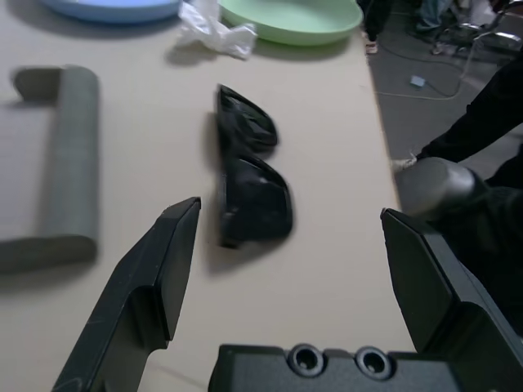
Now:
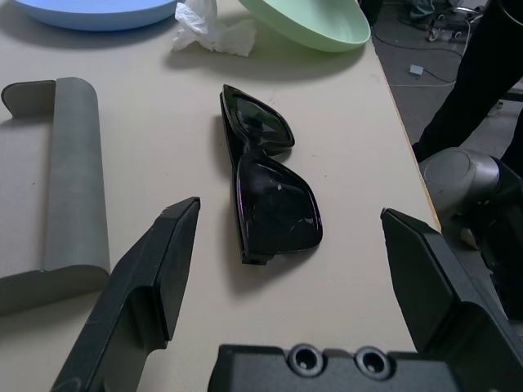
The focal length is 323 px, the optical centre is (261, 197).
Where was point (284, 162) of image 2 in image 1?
[267, 160]
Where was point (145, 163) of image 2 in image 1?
[140, 151]
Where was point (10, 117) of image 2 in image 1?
[18, 99]
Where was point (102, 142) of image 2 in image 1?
[102, 128]
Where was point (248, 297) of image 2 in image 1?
[221, 277]
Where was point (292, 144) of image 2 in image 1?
[277, 143]
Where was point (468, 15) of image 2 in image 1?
[473, 32]
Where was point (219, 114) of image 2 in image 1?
[212, 111]
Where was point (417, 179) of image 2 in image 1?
[389, 185]
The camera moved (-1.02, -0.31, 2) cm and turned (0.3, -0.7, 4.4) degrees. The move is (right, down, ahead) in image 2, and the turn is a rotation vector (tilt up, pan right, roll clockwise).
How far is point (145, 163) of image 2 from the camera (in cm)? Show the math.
In image 1: (140, 151)
Lens distortion: small
With the camera's turn undone = (140, 151) rotated by (-0.3, 0.7, -4.4) degrees = (141, 162)
Shift in x = 141 − 145 = -4 px, too small to triangulate
Estimated depth ≈ 22.0 cm
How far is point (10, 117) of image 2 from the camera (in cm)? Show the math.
In image 1: (18, 99)
Lens distortion: small
With the camera's turn undone = (18, 99) rotated by (-0.3, 0.7, -4.4) degrees = (18, 120)
Shift in x = 18 − 10 = 8 px, too small to triangulate
Estimated depth ≈ 23.3 cm
